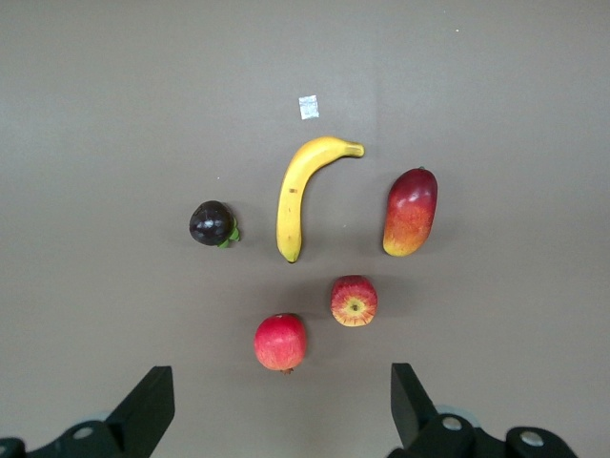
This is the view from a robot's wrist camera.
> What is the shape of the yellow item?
It is long and curved, with tapered ends.
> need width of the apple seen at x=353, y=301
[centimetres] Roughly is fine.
Approximately 6 centimetres.
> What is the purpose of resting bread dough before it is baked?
Resting allows the gluten to relax and gives the yeast time to make the dough rise.
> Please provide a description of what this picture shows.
The picture shows several pieces of fruit or fruit replicas, including a yellow banana, and a small pale tag on a plain grey-brown surface, with two black gripper fingers at the lower edge.
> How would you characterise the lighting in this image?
The lighting is soft and fairly dim, casting only faint shadows.
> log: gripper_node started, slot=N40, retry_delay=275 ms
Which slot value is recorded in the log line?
The recorded slot value is N40.
